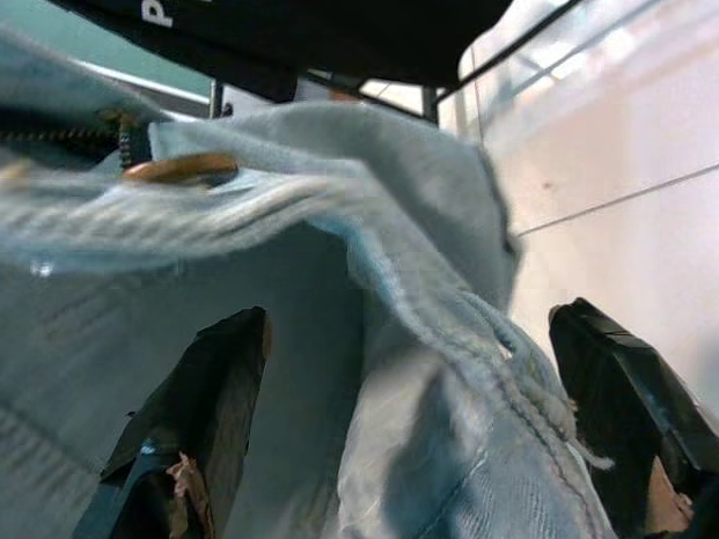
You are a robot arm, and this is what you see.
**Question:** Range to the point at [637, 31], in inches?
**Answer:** 27.4 in

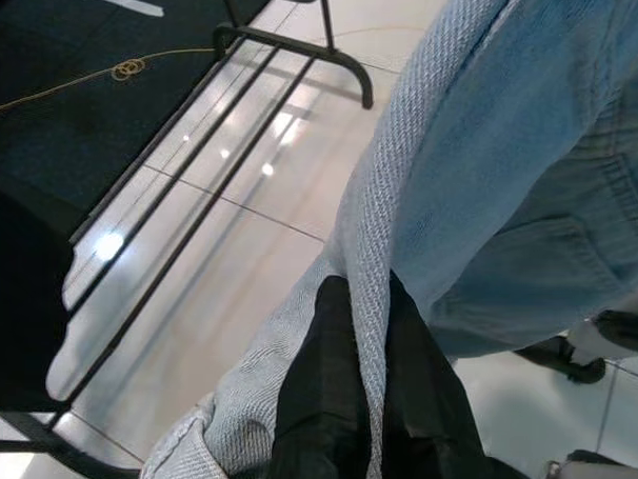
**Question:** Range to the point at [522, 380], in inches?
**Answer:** 30.1 in

